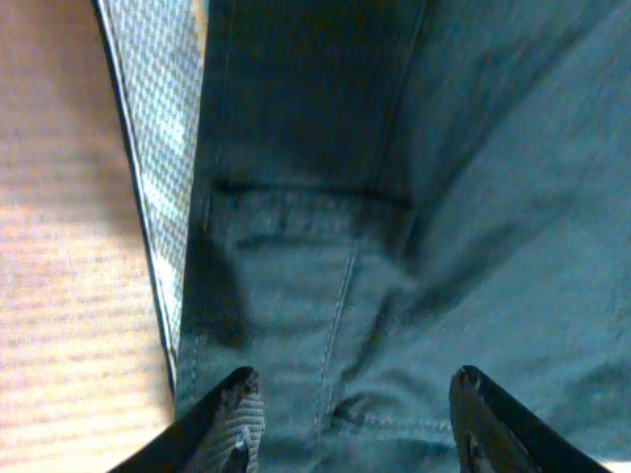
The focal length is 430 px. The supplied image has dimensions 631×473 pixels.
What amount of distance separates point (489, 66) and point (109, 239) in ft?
0.334

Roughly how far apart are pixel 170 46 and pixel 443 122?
6.5 centimetres

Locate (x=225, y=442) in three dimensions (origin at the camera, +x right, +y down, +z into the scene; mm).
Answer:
(-15, 34, 72)

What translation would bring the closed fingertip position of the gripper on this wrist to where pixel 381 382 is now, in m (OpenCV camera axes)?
(0.013, 0.015, 0.046)

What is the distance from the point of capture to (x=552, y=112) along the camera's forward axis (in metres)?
0.110

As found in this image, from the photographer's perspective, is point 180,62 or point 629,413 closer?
point 180,62

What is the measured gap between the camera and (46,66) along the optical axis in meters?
0.088

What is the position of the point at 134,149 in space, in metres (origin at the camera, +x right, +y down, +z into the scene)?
(-0.039, -0.019, 0.098)

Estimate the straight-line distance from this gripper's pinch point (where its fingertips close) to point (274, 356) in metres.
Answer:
0.040

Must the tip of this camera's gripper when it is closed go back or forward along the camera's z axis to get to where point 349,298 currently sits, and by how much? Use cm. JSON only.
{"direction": "forward", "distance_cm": 2.9}

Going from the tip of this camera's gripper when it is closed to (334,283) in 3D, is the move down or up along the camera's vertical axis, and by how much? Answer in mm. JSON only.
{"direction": "up", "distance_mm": 21}

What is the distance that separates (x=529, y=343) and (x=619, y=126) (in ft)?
0.255

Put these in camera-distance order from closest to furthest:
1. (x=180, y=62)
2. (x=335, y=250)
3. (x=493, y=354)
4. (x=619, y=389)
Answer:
(x=180, y=62)
(x=335, y=250)
(x=493, y=354)
(x=619, y=389)

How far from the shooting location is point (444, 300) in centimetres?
13.0

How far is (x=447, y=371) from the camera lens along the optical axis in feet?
0.475

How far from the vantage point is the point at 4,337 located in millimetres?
114

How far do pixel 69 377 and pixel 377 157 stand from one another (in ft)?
0.337

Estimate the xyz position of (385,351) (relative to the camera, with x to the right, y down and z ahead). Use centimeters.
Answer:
(2.3, 3.7, 13.5)

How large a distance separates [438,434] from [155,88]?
5.87 inches

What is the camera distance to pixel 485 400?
0.235 ft

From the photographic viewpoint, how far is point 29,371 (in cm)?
12.0

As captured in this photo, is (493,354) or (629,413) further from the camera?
(629,413)

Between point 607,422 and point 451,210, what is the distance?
5.60 inches

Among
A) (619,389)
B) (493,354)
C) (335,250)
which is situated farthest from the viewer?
(619,389)

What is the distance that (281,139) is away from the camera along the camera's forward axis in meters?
0.103

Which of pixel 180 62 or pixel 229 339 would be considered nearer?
pixel 180 62

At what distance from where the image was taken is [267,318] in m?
0.123
